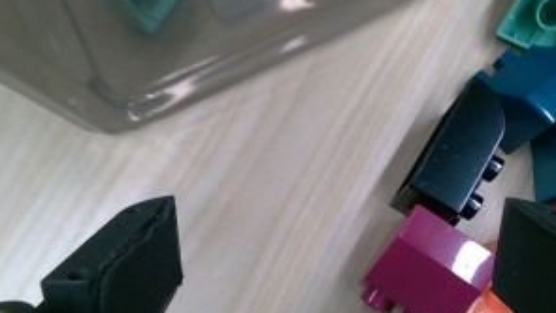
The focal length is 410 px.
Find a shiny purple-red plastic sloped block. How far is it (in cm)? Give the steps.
Location: (430, 274)
Edge pixels: (387, 248), (467, 305)
Apparent span = √((467 − 387)² + (305 − 248)²) = 98 px
Physical span ≈ 3.1 cm
Distance = focal length × physical span / apparent span = 410 × 3.1 / 98 = 13.0 cm
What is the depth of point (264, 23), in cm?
18.6
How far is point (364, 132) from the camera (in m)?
0.174
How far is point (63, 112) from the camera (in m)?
0.176
